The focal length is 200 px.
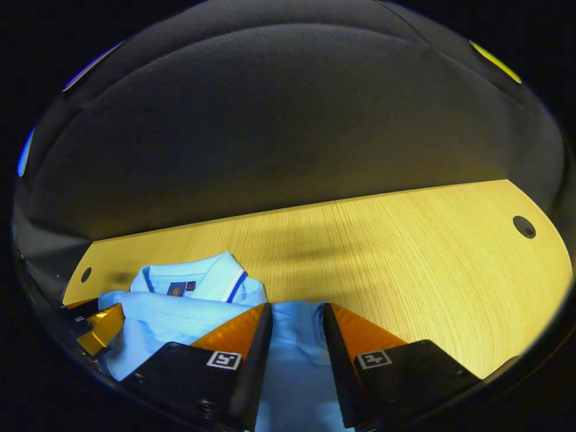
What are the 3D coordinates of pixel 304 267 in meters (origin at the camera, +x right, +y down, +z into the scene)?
(0.016, 0.057, 0.182)

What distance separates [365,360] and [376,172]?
20.9 centimetres

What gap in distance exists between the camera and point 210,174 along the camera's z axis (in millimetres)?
190

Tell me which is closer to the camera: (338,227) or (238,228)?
(338,227)

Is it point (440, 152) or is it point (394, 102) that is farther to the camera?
point (440, 152)

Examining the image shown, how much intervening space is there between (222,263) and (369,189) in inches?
8.01

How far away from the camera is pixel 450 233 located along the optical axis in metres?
0.163

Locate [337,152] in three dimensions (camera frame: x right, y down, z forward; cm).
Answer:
(4.9, -7.2, 17.8)

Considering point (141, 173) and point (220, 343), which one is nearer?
point (220, 343)

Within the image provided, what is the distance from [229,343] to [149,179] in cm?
20.8

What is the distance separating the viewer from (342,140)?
0.542 feet

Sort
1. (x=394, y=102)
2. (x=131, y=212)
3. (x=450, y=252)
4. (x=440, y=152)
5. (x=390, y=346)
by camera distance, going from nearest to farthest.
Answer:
(x=390, y=346), (x=394, y=102), (x=450, y=252), (x=440, y=152), (x=131, y=212)

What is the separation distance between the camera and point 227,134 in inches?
5.99

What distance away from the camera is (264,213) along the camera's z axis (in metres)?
0.263

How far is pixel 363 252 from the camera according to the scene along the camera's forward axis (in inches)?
7.09

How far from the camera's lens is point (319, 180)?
0.214 m

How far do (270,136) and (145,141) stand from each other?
12.7 centimetres

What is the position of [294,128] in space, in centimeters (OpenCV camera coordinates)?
(0.5, -8.7, 15.4)

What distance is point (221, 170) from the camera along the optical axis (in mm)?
188

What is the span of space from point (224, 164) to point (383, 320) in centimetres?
21.7

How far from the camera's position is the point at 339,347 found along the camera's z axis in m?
0.073

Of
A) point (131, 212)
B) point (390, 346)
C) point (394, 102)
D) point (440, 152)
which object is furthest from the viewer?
point (131, 212)

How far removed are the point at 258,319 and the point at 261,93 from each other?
7.37 inches
